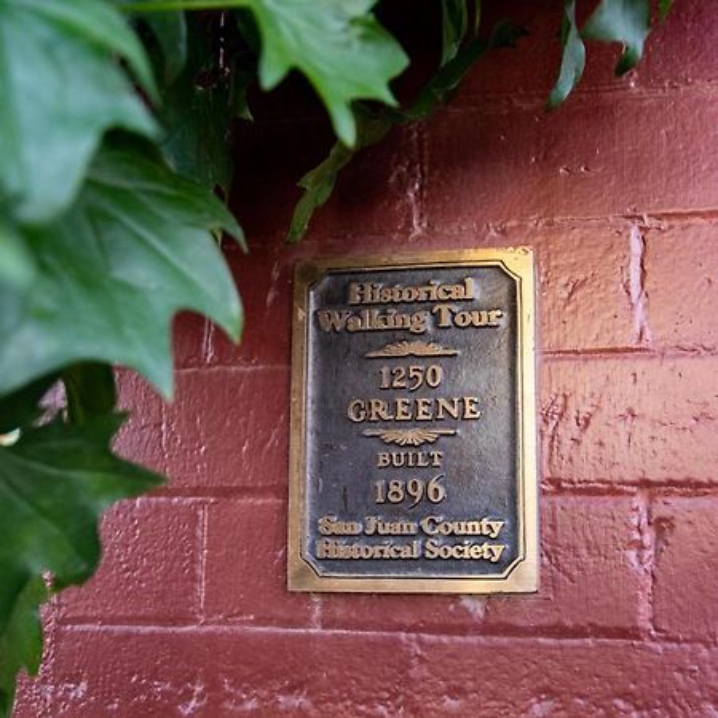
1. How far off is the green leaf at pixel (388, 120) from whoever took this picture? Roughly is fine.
100 centimeters or so.
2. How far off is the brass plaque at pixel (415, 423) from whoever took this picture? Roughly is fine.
103 centimeters or so.
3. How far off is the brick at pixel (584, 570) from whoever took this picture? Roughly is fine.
99 centimeters or so.
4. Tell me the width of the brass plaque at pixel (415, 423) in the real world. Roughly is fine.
About 14 centimeters across.
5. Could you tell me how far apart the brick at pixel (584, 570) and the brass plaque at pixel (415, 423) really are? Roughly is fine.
About 13 centimeters, straight-line.
